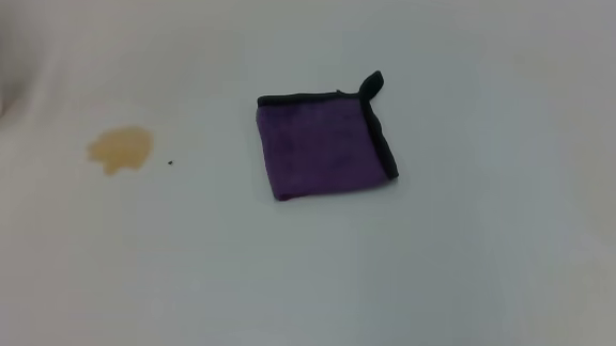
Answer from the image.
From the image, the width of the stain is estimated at 5.9 centimeters.
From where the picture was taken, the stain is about 59.4 centimeters away.
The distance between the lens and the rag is 59.0 centimeters.
